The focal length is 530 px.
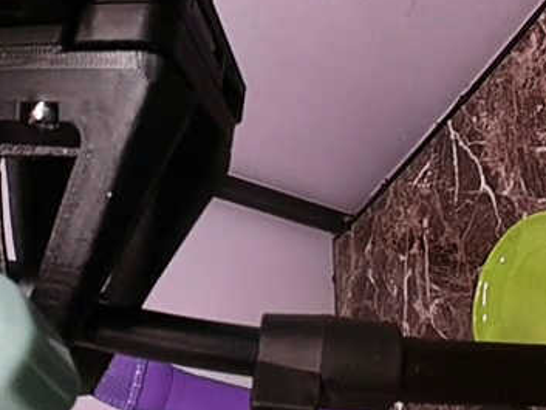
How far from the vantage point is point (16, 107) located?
0.10 metres

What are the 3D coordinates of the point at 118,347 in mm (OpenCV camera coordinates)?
(-35, 33, 115)

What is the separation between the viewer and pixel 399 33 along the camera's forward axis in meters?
0.62

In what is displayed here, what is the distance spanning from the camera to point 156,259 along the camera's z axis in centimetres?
13.5

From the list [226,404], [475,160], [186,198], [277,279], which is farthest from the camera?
[277,279]

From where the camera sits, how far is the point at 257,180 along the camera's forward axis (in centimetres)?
85.5

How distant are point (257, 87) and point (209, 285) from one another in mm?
284

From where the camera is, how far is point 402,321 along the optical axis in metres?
0.60

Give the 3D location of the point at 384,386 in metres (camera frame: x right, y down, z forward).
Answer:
(0.024, 0.039, 0.108)

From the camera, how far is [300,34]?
63.5 cm

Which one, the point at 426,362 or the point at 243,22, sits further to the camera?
the point at 243,22

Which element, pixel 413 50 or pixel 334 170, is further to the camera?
pixel 334 170

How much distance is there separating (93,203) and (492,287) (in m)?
0.44

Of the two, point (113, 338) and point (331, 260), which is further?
point (331, 260)

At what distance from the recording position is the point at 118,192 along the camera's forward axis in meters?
0.10

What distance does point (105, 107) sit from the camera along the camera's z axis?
93mm

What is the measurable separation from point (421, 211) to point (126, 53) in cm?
58.2

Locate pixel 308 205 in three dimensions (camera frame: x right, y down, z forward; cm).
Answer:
(5.9, 0.0, 87.9)

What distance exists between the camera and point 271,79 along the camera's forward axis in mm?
694

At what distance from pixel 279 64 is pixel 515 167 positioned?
33.1 centimetres

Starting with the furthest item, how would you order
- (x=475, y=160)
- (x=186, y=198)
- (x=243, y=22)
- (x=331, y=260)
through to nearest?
(x=331, y=260)
(x=243, y=22)
(x=475, y=160)
(x=186, y=198)

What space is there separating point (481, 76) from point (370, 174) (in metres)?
0.25

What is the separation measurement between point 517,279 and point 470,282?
0.07 m
